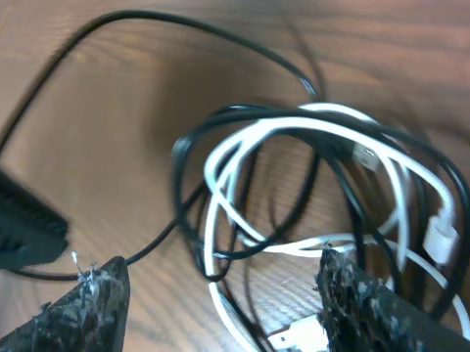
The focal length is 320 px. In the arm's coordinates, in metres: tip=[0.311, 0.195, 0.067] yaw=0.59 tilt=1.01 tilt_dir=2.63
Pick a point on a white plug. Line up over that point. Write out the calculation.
White plug: pixel (441, 236)
Going straight down, the gripper lands at: (309, 303)
Error right in the picture ~ 0.059 m
Error up in the picture ~ 0.024 m
Picture right, in the arm's axes = (cos(yaw), sin(yaw)) = (cos(0.59), sin(0.59)) = (0.831, 0.556)
Picture up, in the arm's axes = (-sin(yaw), cos(yaw)) = (-0.556, 0.831)
Move = error right * picture right + error up * picture up = 0.059 * (0.831, 0.556) + 0.024 * (-0.556, 0.831) = (0.036, 0.053) m
Goal = tip + move = (0.311, 0.195) + (0.036, 0.053) = (0.347, 0.248) m
Length of the move = sqrt(0.036**2 + 0.053**2) = 0.064 m
Lined up before the move (within 0.02 m)? 0.064 >= 0.02, so no
